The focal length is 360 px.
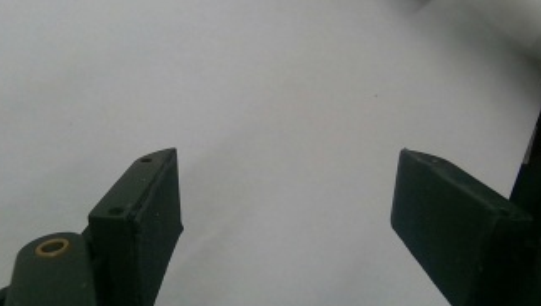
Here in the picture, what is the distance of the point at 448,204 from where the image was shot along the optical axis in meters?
0.08

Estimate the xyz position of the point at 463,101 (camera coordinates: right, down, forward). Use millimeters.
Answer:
(152, -41, 297)

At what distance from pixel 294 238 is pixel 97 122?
0.11 metres

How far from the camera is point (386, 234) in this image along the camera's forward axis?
20.3 cm

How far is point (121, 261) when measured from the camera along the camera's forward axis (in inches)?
2.75

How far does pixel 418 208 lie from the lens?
0.311ft

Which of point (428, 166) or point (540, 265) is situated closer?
point (540, 265)

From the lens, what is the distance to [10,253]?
13.2 cm

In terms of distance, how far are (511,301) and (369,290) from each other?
0.380ft

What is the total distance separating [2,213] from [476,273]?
162 mm

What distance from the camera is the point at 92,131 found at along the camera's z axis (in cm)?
16.9

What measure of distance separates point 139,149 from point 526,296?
6.13 inches

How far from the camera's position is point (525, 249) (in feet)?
0.23

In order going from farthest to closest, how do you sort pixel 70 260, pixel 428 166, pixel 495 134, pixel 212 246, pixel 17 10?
pixel 495 134
pixel 17 10
pixel 212 246
pixel 428 166
pixel 70 260

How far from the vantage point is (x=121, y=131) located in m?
0.17

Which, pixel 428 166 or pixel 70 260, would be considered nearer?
pixel 70 260

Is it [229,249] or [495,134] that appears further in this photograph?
[495,134]

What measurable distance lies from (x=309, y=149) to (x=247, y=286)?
8.8 cm

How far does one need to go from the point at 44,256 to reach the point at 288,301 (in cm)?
12.2

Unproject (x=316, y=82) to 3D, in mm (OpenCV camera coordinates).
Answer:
(30, -46, 244)

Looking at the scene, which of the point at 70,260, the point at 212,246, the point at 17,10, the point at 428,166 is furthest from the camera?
the point at 17,10

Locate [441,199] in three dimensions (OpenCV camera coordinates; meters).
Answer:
(0.040, 0.011, 0.087)

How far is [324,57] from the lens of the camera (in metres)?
0.26
